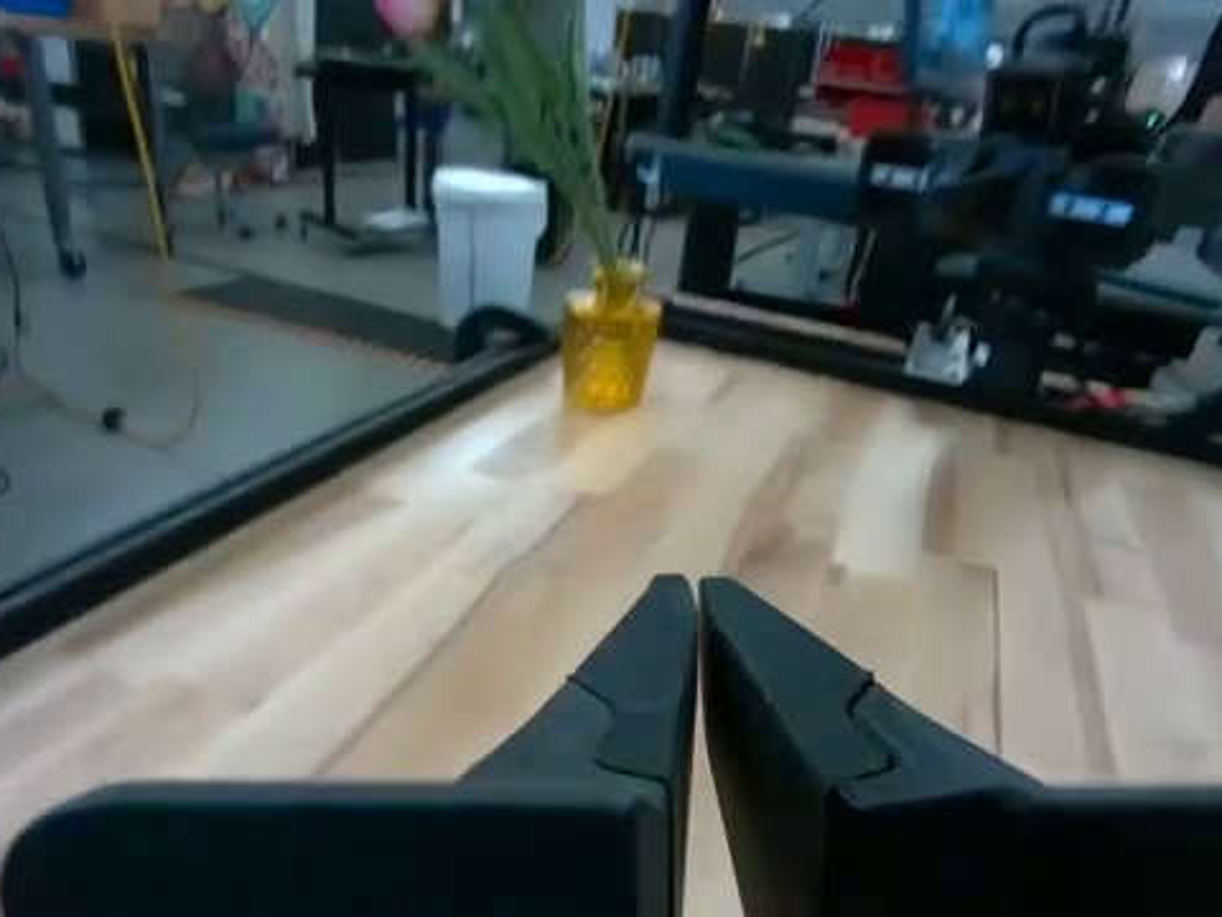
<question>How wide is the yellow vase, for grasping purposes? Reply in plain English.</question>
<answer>The yellow vase measures 6.7 cm across.</answer>
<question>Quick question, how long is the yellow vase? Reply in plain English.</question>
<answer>The longest measurement of the yellow vase is around 10.3 cm.</answer>
